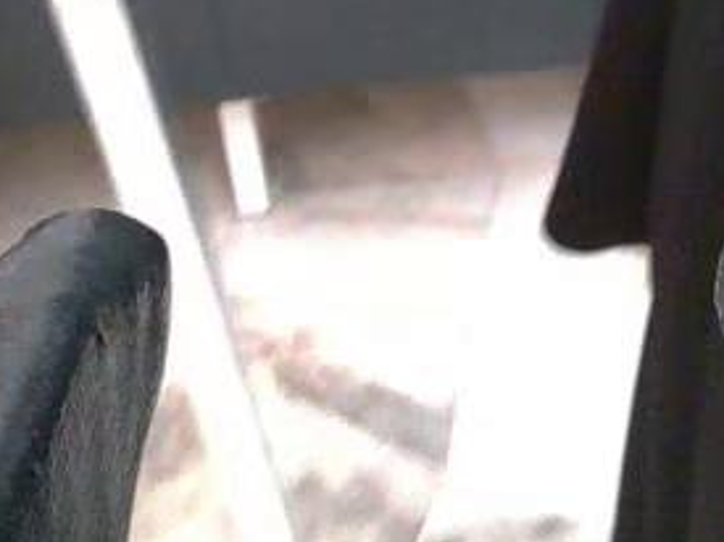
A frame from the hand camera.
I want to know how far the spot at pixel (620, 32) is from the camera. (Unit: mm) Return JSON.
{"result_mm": 462}
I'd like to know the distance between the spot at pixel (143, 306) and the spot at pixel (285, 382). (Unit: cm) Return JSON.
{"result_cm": 104.0}
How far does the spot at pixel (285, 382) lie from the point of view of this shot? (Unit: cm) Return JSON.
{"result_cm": 112.3}
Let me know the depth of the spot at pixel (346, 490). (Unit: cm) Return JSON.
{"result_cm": 101.9}
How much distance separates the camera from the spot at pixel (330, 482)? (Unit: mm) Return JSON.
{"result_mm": 1028}
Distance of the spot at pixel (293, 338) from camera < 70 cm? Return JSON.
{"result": false}
